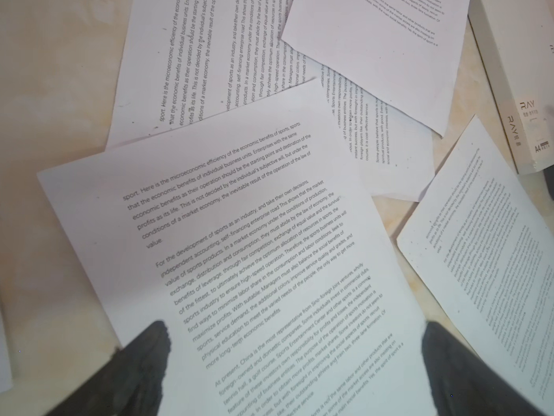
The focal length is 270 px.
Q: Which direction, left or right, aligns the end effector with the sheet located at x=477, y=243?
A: I'm going with right.
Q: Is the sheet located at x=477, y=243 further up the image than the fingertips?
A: Yes.
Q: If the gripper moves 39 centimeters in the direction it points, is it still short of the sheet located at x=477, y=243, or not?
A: no
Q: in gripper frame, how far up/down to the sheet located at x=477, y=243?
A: Go 10.0 centimeters down.
